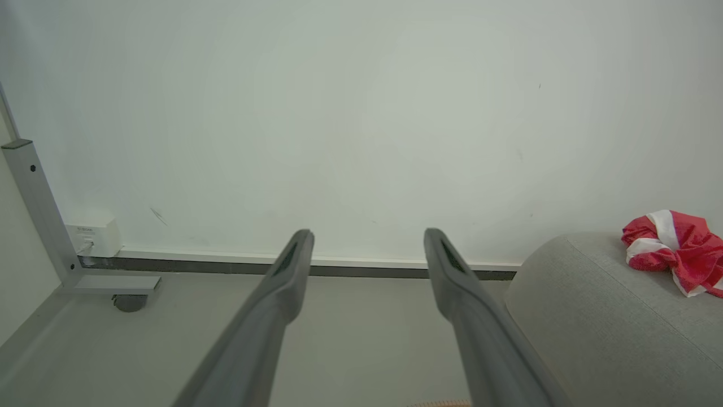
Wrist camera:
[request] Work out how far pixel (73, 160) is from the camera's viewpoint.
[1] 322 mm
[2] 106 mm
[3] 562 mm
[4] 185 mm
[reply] [3]
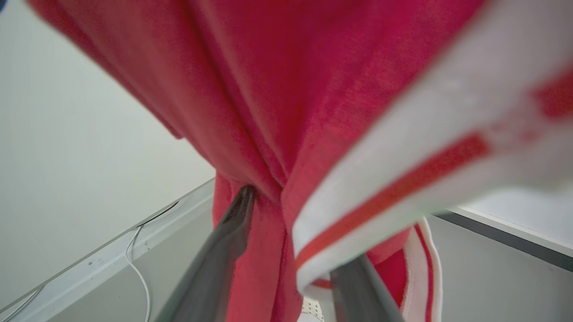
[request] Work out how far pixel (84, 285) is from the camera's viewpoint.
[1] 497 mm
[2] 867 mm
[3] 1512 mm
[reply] [1]
